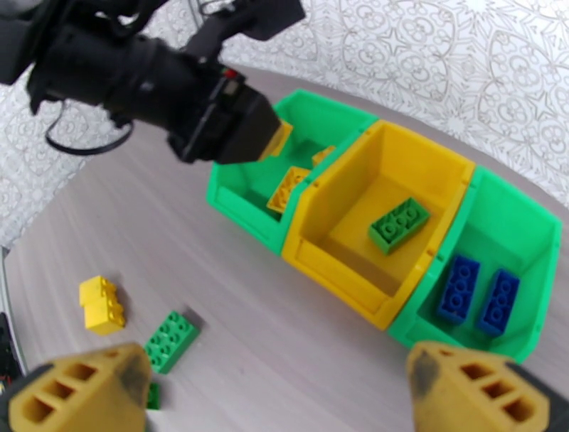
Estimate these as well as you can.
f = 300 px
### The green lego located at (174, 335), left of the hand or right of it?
left

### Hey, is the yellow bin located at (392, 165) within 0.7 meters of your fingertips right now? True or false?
true

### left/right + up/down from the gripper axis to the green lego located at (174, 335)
0.108 meters left, then 0.136 meters down

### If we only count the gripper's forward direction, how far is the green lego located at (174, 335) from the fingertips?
0.122 meters

